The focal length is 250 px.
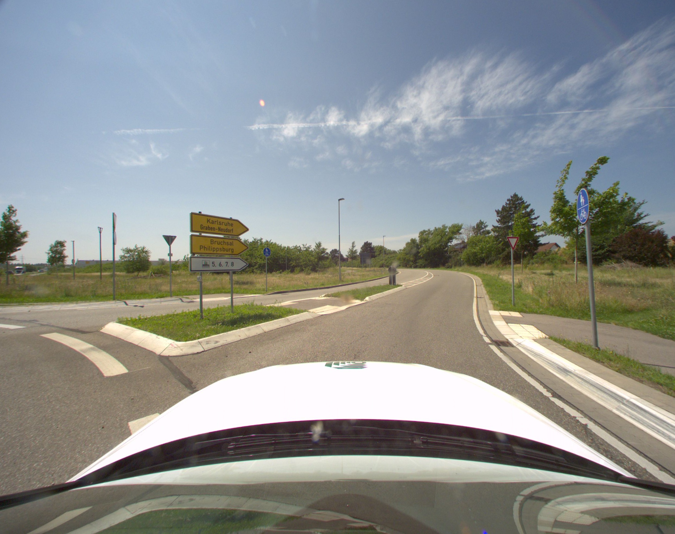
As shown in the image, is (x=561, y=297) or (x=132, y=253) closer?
(x=561, y=297)

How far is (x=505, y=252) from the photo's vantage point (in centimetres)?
4792

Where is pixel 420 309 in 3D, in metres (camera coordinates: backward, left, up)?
(-9.16, -2.84, -1.58)

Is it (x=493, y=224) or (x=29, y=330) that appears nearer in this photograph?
(x=29, y=330)

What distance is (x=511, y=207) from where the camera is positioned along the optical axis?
47.6 m

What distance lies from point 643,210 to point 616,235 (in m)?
6.13

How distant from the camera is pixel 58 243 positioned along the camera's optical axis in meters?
39.6

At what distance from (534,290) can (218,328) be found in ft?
44.2

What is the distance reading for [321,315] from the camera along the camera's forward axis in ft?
26.1

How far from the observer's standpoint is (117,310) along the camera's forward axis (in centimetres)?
943

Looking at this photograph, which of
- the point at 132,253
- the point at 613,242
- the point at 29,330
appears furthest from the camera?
the point at 132,253

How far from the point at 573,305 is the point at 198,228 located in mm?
12112

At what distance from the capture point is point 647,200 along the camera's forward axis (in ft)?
110

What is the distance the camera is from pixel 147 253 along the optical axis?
6515 cm

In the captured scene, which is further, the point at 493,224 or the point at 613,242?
the point at 493,224

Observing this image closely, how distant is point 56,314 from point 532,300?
58.8 ft

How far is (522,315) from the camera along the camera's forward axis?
807 cm

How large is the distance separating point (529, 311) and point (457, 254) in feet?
205

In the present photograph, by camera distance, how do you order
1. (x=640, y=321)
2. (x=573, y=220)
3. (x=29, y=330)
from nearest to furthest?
(x=29, y=330)
(x=640, y=321)
(x=573, y=220)

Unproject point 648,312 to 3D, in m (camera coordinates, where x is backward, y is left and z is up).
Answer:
(-7.15, -8.67, -1.30)

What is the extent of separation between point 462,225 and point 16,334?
75.2 m

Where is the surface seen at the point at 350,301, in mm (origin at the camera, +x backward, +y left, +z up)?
(-11472, -365, -1595)

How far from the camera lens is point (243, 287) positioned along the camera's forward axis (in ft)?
59.7
